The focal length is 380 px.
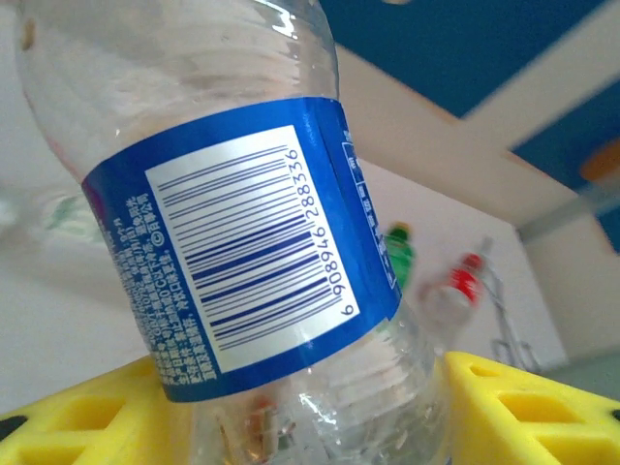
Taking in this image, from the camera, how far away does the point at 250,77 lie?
62 mm

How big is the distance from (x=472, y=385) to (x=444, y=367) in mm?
11

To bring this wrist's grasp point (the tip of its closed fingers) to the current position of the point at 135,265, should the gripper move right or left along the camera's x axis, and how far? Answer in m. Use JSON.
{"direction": "left", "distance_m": 0.029}

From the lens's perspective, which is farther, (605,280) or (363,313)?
(605,280)

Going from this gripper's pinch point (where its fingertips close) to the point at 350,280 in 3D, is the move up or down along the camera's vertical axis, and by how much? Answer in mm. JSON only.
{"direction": "up", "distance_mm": 27}

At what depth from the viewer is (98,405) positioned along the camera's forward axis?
71 mm

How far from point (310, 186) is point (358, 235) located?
0.041ft

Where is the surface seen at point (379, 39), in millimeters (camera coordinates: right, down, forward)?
(84, -236, 463)

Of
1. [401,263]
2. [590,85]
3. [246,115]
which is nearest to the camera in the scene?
[246,115]

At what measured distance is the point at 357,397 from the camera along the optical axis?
0.062 meters

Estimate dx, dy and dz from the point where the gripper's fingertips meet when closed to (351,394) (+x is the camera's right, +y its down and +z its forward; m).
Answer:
(0.005, -0.009, -0.032)

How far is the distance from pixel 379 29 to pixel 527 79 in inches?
9.32

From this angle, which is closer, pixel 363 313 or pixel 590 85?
pixel 363 313

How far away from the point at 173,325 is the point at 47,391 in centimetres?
26.6

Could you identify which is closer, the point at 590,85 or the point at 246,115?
the point at 246,115

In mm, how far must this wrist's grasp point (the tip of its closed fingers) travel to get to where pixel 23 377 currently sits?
255

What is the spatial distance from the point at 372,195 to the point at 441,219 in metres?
0.162

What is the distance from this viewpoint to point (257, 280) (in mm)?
57

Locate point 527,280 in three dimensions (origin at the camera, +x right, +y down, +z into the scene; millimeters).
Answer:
(427, 96, 745)

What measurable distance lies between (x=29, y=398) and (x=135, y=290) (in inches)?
10.29

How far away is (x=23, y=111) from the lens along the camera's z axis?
13.18 inches

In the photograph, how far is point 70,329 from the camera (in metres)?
0.277

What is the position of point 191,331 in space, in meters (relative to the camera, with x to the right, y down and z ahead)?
(-0.018, 0.015, 0.058)

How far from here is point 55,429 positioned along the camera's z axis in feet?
0.203

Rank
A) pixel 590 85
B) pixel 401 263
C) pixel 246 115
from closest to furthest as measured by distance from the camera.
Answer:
pixel 246 115, pixel 401 263, pixel 590 85

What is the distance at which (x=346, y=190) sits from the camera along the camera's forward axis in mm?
65

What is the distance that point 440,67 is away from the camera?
1.650 feet
